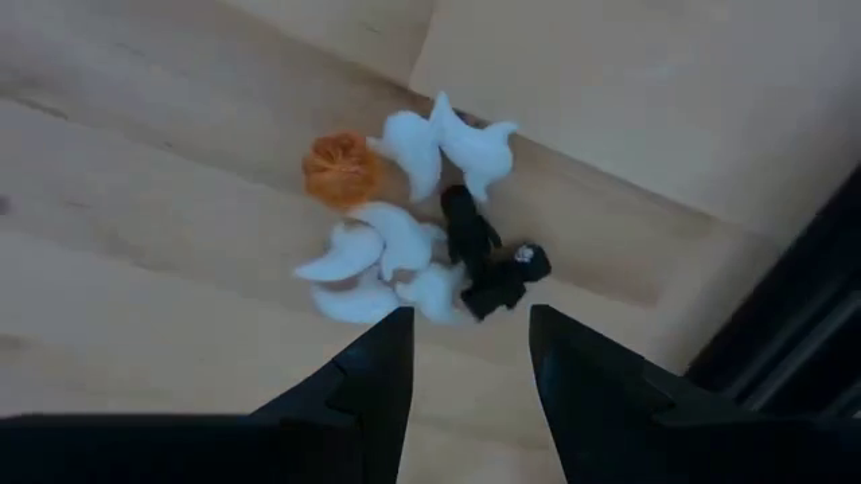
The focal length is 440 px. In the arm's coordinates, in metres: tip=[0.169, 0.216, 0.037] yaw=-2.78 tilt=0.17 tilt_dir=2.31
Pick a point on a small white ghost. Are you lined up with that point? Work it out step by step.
Small white ghost: at (476, 148)
Going straight down, the gripper lands at: (459, 240)
Offset right in the image ≈ 0.004 m
Offset up in the image ≈ 0.031 m
Image right, in the arm's axes = (cos(yaw), sin(yaw)) = (cos(-2.78), sin(-2.78)) = (-0.935, -0.354)
Image up, in the arm's axes = (-sin(yaw), cos(yaw)) = (0.354, -0.935)
Move = offset right × image right + offset up × image up = 0.004 × (-0.935, -0.354) + 0.031 × (0.354, -0.935) = (0.007, -0.030) m
New position = tip + move = (0.169, 0.216) + (0.007, -0.030) = (0.176, 0.186) m
Length of the move = √(0.007² + (-0.030)²) = 0.031 m
Lined up (within 0.02 m)? 0.031 ≥ 0.02, so no
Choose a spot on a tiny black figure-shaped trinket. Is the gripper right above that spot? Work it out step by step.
Tiny black figure-shaped trinket: at (498, 289)
Going straight down, the gripper lands at: (459, 240)
Offset right in the image ≈ 0.014 m
Offset up in the image ≈ -0.018 m
Image right, in the arm's axes = (cos(yaw), sin(yaw)) = (cos(-2.78), sin(-2.78)) = (-0.935, -0.354)
Image up, in the arm's axes = (-sin(yaw), cos(yaw)) = (0.354, -0.935)
Move = offset right × image right + offset up × image up = 0.014 × (-0.935, -0.354) + (-0.018) × (0.354, -0.935) = (-0.019, 0.012) m
New position = tip + move = (0.169, 0.216) + (-0.019, 0.012) = (0.150, 0.228) m
Length of the move = √((-0.019)² + 0.012²) = 0.022 m
Lined up (within 0.02 m)? 0.022 ≥ 0.02, so no
